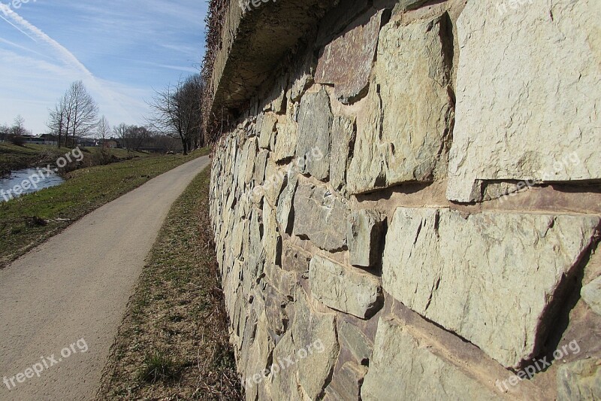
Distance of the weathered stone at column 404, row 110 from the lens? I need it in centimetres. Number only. 116.9
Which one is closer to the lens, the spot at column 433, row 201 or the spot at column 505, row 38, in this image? spot at column 505, row 38
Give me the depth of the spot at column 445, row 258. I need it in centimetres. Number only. 104.6
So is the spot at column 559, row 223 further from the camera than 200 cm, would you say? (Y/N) N.
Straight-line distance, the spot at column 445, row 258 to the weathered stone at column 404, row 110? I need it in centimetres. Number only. 36.4
